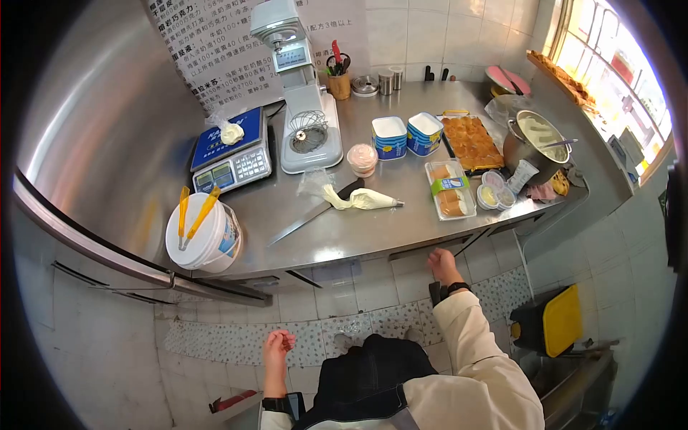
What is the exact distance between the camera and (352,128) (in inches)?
39.56

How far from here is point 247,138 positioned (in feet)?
2.277

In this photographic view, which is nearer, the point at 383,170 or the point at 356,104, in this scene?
the point at 383,170

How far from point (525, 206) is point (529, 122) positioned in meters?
0.310

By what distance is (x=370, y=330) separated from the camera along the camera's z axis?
1166 mm

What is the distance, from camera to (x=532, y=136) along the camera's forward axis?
0.571 meters

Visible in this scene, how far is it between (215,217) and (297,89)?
1.715 ft

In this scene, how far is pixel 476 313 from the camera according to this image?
34.3 cm

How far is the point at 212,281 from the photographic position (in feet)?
2.278

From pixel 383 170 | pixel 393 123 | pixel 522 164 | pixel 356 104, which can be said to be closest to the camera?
pixel 522 164

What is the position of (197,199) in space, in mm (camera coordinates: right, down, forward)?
(-465, -54, 562)

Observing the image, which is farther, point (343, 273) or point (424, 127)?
point (343, 273)

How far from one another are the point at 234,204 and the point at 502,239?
161.4 centimetres

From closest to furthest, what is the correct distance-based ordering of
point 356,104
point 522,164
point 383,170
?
point 522,164 → point 383,170 → point 356,104

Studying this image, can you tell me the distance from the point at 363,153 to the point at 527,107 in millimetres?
795

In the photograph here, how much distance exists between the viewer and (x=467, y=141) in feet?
2.297

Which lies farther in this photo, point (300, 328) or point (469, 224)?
point (300, 328)

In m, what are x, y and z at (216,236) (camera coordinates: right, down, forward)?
(-0.355, 0.053, 0.517)

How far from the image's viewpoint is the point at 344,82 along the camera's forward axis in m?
0.823

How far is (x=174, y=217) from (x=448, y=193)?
2.762 ft

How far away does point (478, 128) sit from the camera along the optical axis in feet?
2.371

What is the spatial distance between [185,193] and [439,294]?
2.521ft

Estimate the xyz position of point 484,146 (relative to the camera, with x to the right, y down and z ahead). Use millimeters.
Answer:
(513, -266, 682)
